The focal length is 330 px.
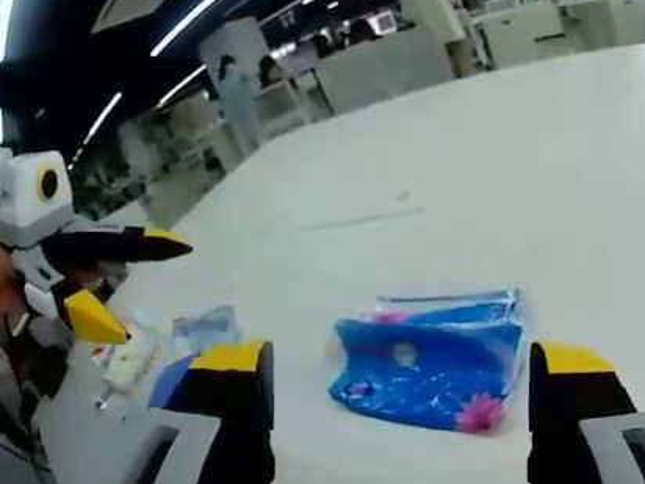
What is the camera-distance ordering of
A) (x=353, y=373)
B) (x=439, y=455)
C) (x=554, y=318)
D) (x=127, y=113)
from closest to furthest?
(x=439, y=455), (x=554, y=318), (x=353, y=373), (x=127, y=113)

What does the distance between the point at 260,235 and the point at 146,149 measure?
5.592 metres

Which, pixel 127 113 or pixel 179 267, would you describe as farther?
pixel 127 113

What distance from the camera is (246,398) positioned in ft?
0.261

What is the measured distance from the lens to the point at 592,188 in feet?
0.820

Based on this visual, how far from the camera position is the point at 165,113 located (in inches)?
199.17

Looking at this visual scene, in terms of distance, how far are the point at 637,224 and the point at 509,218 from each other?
0.432 feet

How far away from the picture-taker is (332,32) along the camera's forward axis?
3072mm

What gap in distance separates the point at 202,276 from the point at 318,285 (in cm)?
26.0

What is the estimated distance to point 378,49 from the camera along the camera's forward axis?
3.346 ft

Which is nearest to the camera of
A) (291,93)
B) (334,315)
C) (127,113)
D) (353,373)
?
(353,373)

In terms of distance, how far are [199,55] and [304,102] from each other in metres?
3.164

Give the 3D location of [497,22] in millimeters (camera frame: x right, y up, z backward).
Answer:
(1392, 1831, -2038)

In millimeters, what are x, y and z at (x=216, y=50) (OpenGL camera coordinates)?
(-1979, 3120, -4810)

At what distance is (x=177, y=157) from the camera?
17.515ft

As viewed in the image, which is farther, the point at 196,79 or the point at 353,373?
the point at 196,79

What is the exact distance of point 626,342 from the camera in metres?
0.139

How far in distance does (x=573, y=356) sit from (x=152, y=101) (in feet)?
20.413

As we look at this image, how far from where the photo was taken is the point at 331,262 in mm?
387

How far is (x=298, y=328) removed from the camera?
0.325m

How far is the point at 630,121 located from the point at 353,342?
17.82 inches

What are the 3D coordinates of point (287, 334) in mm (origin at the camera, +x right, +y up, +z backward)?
(-38, -93, -326)

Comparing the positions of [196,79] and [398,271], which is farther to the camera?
[196,79]
